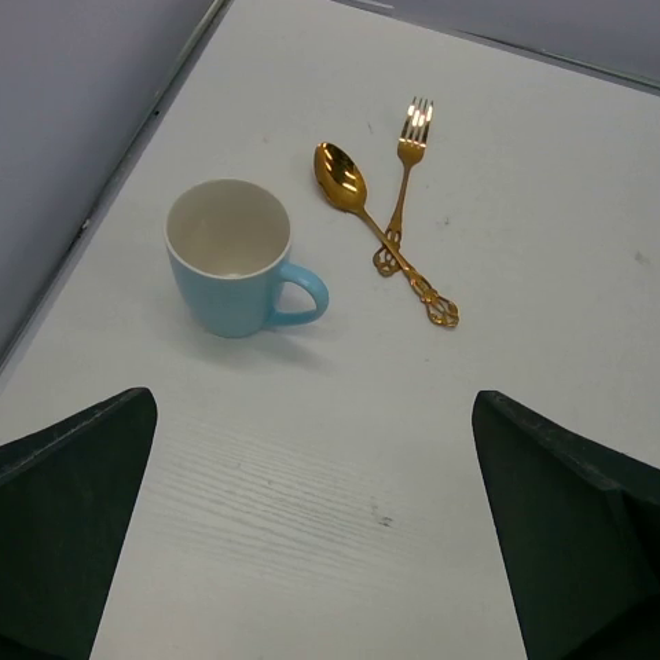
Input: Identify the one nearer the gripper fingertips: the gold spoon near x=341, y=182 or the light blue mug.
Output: The light blue mug
